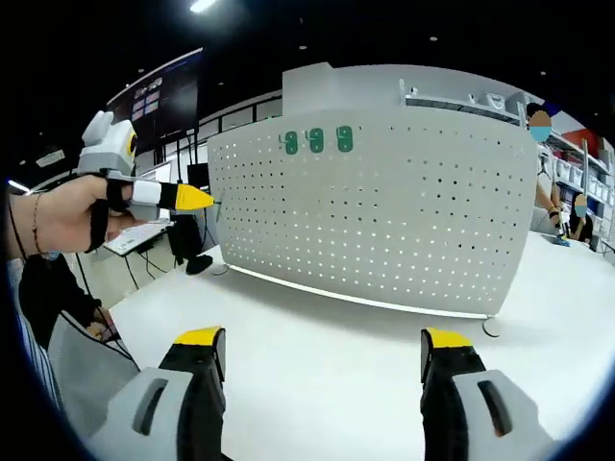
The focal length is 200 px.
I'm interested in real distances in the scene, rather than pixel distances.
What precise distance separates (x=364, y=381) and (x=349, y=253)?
0.747 feet

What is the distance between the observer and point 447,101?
152.2 centimetres

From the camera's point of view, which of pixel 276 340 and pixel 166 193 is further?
pixel 276 340

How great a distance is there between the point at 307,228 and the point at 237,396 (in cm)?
32.0

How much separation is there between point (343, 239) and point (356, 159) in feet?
0.473

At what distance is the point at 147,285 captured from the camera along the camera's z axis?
17.01 inches

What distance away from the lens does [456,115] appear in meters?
0.216

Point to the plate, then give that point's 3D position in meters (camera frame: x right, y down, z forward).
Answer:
[404, 221], at (0.139, -0.024, 0.312)

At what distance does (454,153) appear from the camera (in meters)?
0.240

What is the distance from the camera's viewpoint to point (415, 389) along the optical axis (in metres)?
0.198

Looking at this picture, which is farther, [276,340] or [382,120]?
[276,340]

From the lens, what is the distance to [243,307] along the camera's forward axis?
0.391 m

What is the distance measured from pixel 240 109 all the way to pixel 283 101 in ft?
5.266

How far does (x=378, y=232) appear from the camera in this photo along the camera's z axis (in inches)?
13.29

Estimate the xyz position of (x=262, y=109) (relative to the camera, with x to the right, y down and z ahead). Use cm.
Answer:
(-113.7, -254.8, 343.3)

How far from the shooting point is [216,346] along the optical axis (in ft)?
0.270

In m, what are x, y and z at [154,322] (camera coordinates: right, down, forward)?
(-0.364, 0.191, 0.308)

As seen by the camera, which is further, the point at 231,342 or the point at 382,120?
the point at 231,342
